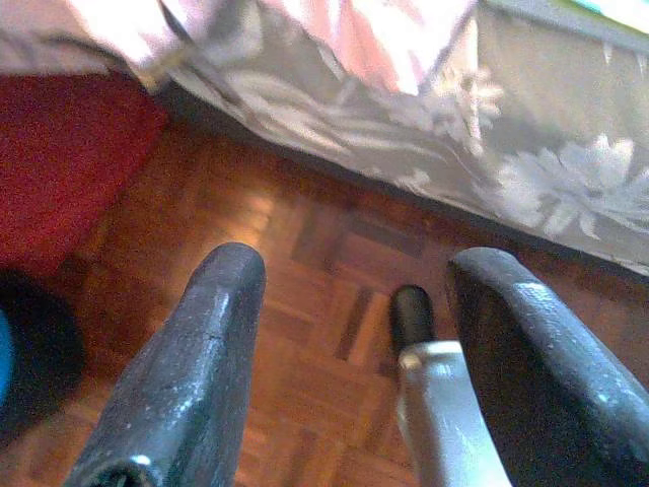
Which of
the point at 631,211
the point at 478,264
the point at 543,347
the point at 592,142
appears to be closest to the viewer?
the point at 543,347

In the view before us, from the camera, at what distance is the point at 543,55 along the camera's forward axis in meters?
0.263

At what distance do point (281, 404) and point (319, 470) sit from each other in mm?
131

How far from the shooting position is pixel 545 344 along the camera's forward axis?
0.062 meters

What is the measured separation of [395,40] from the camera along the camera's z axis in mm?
266

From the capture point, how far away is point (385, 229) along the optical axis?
69.2cm

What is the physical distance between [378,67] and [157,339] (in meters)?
0.281

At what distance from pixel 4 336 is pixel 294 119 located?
44.5cm

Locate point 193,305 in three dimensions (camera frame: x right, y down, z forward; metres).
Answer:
(-0.022, 0.011, 0.068)

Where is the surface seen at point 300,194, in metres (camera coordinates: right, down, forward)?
(-0.039, -0.082, 0.691)

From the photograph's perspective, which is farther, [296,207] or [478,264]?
[296,207]

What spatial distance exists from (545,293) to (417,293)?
0.623 m

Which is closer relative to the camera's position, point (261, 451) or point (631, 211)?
point (631, 211)

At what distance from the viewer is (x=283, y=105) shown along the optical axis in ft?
1.350

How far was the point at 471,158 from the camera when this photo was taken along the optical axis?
37.2 centimetres

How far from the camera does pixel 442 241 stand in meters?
0.691

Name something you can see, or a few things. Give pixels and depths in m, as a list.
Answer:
- wooden parquet floor (303,264): 0.690 m

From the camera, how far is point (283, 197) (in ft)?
2.267
